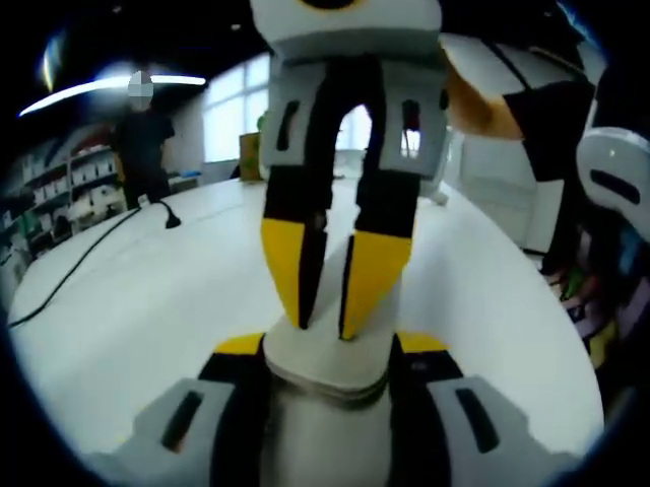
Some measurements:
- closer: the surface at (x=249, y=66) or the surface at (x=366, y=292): The surface at (x=366, y=292)
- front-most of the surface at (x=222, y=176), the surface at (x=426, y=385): The surface at (x=426, y=385)
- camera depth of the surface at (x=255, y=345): 0.088m
